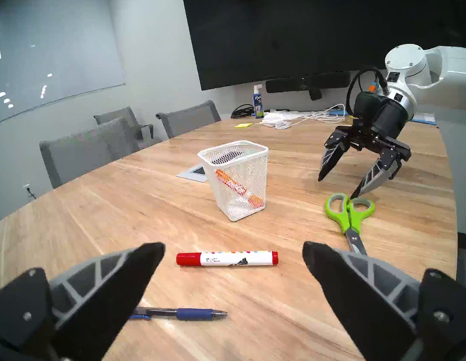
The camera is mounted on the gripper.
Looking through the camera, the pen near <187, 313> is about 20.4 cm away.
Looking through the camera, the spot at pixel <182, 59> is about 170.6 cm away.
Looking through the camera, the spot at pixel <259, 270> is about 25.4 cm away.
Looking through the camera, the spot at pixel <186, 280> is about 25.8 cm away.
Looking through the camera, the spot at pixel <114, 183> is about 63.7 cm away.
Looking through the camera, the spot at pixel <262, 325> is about 19.0 cm away.
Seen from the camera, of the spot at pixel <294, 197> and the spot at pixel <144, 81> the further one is the spot at pixel <144, 81>.
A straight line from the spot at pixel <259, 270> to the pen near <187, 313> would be 9.9 cm long.
